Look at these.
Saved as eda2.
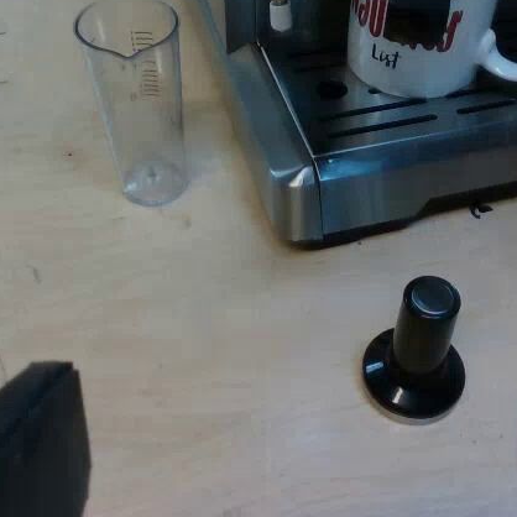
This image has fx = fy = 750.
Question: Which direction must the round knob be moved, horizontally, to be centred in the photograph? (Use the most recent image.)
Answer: left

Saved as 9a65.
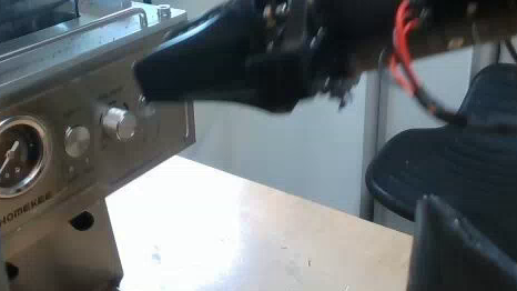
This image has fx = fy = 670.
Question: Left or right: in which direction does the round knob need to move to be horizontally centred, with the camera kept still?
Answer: right

